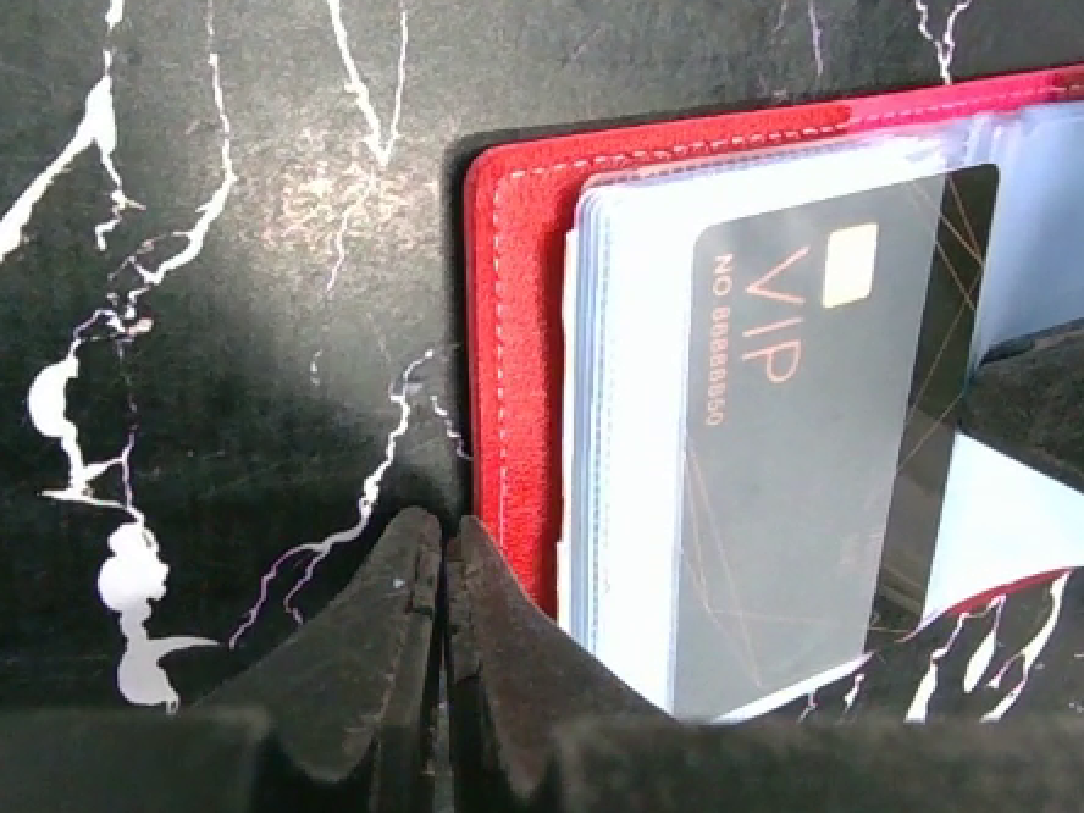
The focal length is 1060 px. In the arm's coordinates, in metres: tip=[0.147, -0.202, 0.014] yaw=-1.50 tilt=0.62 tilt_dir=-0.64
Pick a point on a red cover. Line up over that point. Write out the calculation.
Red cover: at (528, 177)
Spot straight below the gripper: (432, 527)
Error right in the picture: about 0.011 m
Error up in the picture: about 0.049 m
Picture right, in the arm's axes = (cos(yaw), sin(yaw)) = (cos(-1.50), sin(-1.50)) = (0.071, -0.997)
Picture up, in the arm's axes = (-sin(yaw), cos(yaw)) = (0.997, 0.071)
Move = error right * picture right + error up * picture up = 0.011 * (0.071, -0.997) + 0.049 * (0.997, 0.071) = (0.050, -0.007) m
New position = tip + move = (0.147, -0.202) + (0.050, -0.007) = (0.197, -0.209) m
Length of the move = sqrt(0.050^2 + (-0.007)^2) = 0.050 m
Lined up already (within 0.02 m)? 0.050 >= 0.02, so no
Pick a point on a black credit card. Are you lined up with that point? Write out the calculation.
Black credit card: at (836, 281)
Spot straight below the gripper: (432, 527)
Error right in the picture: about 0.054 m
Error up in the picture: about 0.033 m
Picture right, in the arm's axes = (cos(yaw), sin(yaw)) = (cos(-1.50), sin(-1.50)) = (0.071, -0.997)
Picture up, in the arm's axes = (-sin(yaw), cos(yaw)) = (0.997, 0.071)
Move = error right * picture right + error up * picture up = 0.054 * (0.071, -0.997) + 0.033 * (0.997, 0.071) = (0.037, -0.051) m
New position = tip + move = (0.147, -0.202) + (0.037, -0.051) = (0.184, -0.253) m
Length of the move = sqrt(0.037^2 + (-0.051)^2) = 0.063 m
Lined up (within 0.02 m)? 0.063 >= 0.02, so no
